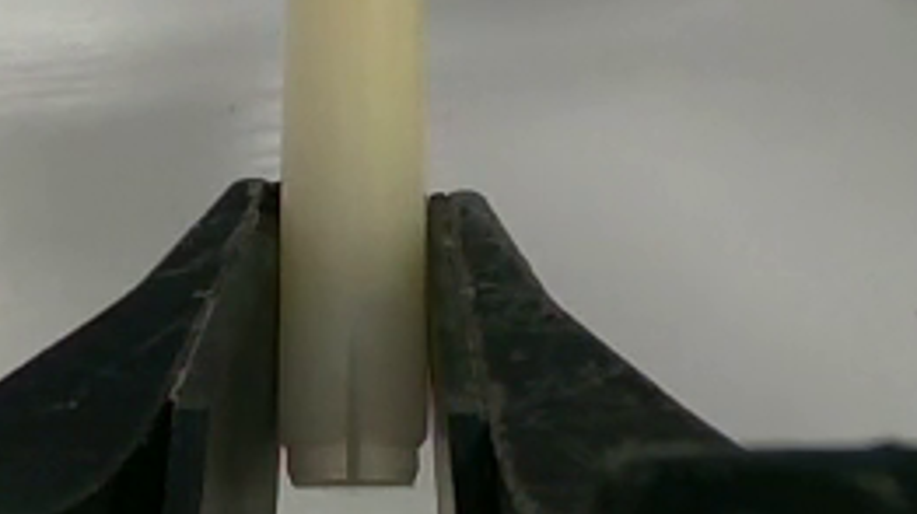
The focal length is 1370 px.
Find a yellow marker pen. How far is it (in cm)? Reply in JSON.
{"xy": [351, 169], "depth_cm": 13.2}
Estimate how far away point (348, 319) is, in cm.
12.8
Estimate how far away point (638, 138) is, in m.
0.34
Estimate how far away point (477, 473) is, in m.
0.03
